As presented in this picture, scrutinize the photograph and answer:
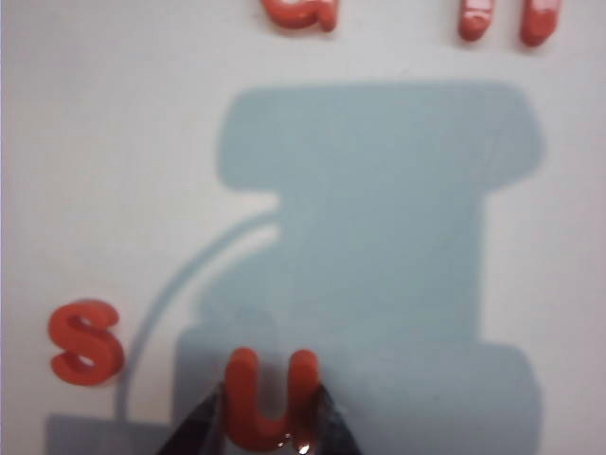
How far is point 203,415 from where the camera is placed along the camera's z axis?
0.08 meters

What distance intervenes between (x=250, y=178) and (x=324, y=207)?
0.02 m

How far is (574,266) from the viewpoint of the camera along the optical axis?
4.12 inches

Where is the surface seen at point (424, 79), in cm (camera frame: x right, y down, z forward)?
(2.9, -3.7, 10.8)

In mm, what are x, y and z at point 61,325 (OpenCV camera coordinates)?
(-70, 28, 123)

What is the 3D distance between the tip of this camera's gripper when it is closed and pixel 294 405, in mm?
15

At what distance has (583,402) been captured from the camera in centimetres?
10.5

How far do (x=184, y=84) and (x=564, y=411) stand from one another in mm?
129

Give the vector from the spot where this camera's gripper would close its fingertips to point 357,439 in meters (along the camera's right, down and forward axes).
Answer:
(0.022, 0.019, 0.018)

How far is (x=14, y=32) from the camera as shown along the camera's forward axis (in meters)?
0.12

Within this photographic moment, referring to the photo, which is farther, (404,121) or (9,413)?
(9,413)

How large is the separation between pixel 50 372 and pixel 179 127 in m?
0.08

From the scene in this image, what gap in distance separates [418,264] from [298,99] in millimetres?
53

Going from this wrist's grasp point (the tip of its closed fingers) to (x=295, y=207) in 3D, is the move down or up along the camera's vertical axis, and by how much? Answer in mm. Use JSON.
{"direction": "up", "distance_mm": 42}

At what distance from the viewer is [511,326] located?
4.22 inches

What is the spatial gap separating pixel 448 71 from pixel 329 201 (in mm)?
43

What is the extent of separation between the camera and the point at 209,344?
0.12 m

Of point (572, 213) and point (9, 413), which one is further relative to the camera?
point (9, 413)

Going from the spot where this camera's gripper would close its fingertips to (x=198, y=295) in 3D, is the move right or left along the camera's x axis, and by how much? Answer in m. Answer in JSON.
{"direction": "left", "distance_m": 0.022}

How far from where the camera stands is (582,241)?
0.10m

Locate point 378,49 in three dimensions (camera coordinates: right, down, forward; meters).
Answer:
(0.018, -0.045, 0.110)

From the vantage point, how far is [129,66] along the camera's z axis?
0.12 m

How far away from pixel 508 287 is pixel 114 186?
0.357ft

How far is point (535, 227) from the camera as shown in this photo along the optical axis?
10.6cm
